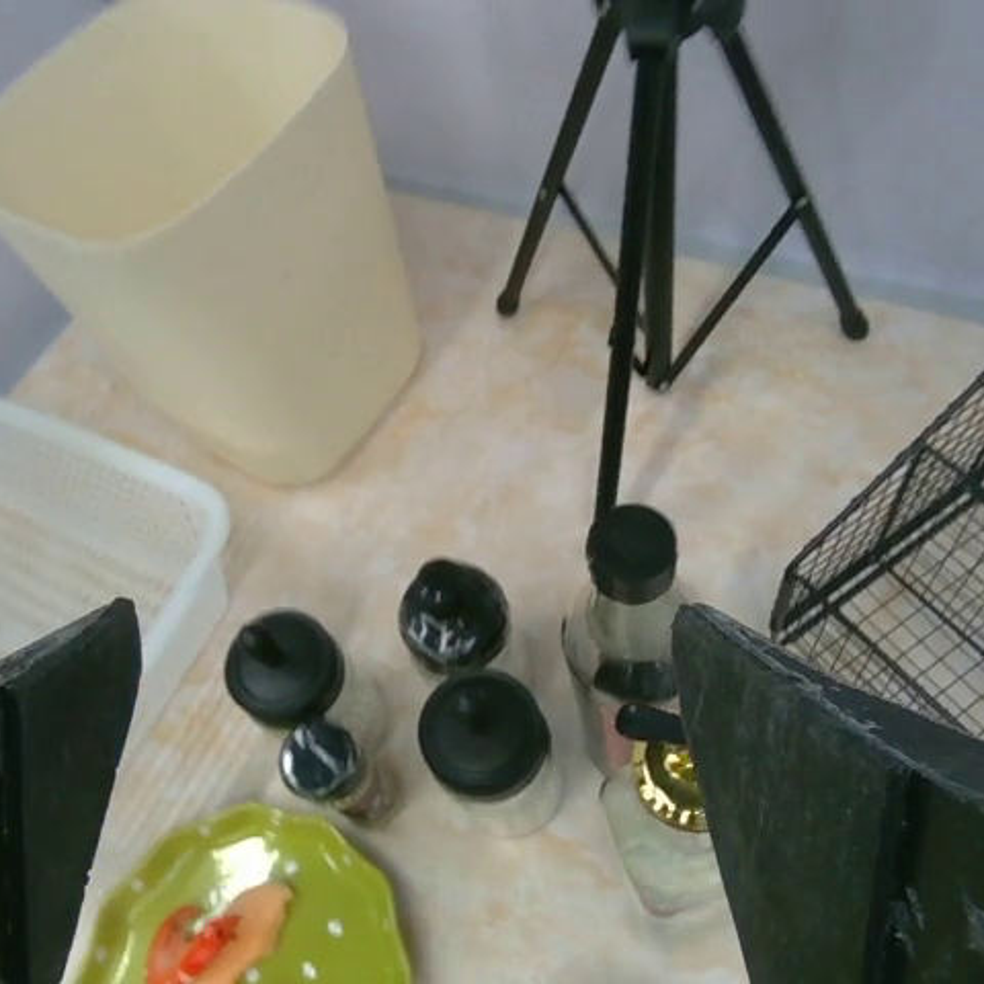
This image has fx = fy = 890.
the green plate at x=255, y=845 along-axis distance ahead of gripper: 4.0 in
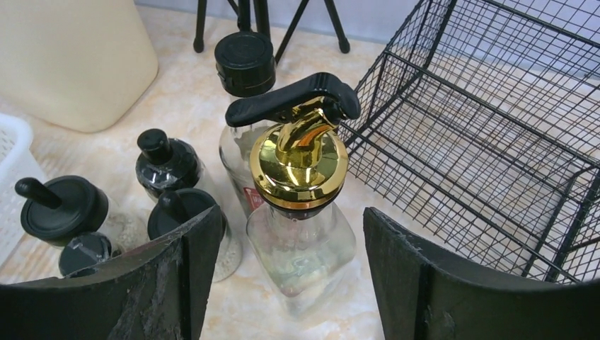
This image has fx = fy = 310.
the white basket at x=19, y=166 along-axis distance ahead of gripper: 4.9 in
